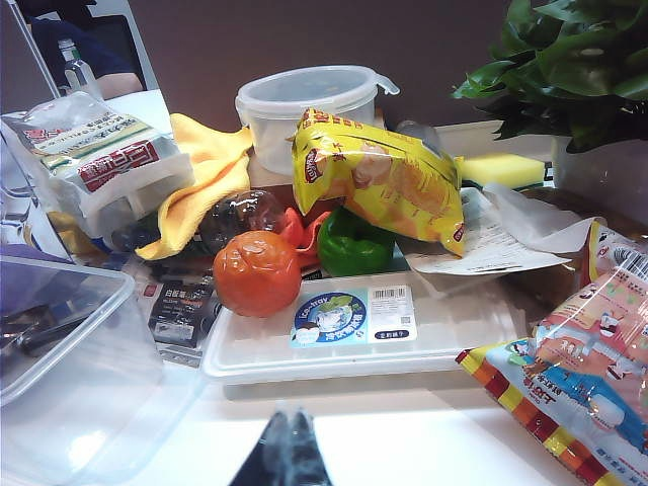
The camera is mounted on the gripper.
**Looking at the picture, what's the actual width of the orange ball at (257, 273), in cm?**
7.2

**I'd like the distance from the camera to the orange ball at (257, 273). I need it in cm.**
36.7

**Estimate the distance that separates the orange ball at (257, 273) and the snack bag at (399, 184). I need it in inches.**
5.6

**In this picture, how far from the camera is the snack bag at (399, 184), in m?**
0.397

